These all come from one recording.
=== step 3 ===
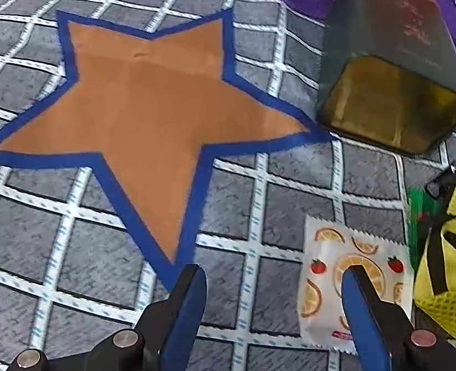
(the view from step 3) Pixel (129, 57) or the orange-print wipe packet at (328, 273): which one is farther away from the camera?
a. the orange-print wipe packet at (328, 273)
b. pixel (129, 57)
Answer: b
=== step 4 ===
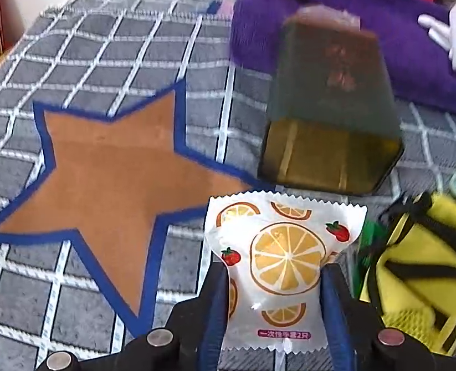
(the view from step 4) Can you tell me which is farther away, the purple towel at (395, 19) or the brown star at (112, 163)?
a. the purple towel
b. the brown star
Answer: a
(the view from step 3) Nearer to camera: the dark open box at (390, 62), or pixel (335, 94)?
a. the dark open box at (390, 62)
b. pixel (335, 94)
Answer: a
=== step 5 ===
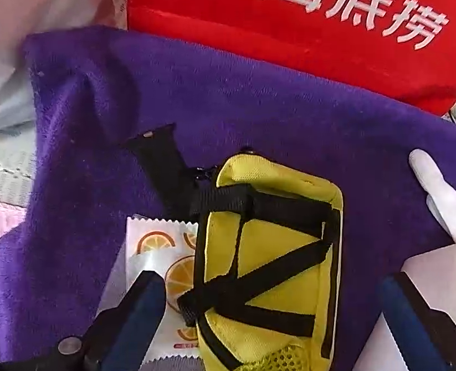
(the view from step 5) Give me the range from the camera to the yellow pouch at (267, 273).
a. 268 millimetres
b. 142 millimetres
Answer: b
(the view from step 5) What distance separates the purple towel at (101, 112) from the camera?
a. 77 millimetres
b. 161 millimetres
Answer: b
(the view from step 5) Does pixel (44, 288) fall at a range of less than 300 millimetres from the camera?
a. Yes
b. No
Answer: a
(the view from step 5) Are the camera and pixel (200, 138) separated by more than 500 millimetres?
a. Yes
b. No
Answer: b
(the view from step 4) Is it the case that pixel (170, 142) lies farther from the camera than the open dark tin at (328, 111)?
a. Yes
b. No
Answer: a
